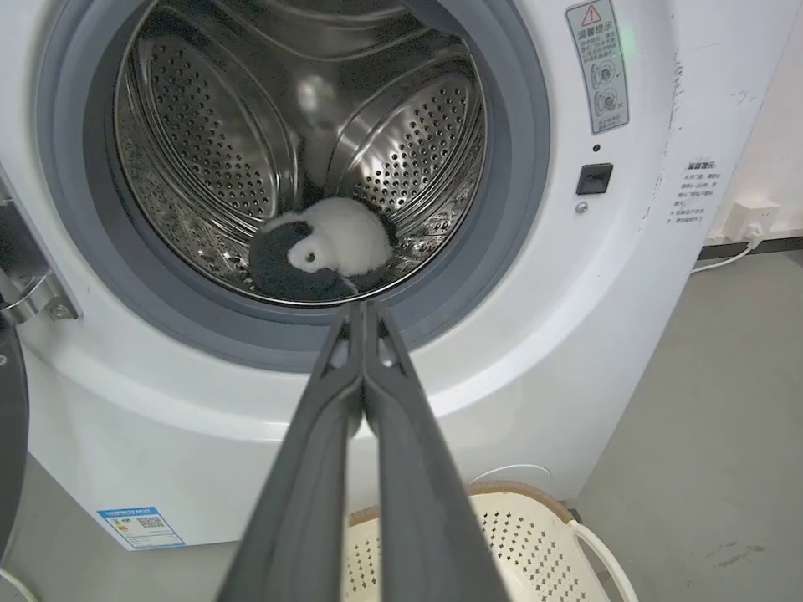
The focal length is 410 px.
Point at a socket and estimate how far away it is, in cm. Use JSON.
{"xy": [754, 210], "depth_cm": 90.0}
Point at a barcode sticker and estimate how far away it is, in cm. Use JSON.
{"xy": [140, 525], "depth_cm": 48.7}
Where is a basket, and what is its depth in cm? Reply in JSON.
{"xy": [534, 533], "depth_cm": 45.2}
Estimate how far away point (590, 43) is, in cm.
23.9
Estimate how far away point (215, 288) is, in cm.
40.9
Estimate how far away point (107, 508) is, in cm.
45.8
